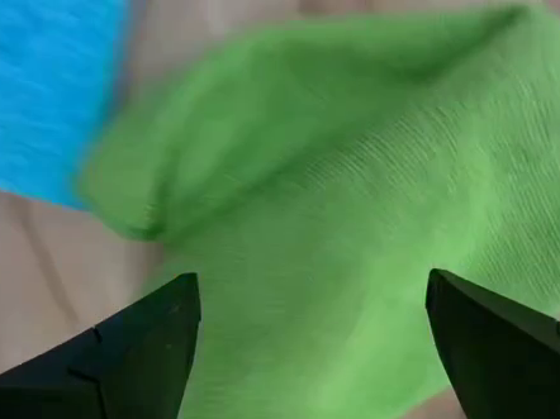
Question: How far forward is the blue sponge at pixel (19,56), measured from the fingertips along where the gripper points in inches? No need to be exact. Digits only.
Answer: 2

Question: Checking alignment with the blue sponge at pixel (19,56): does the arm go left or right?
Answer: left

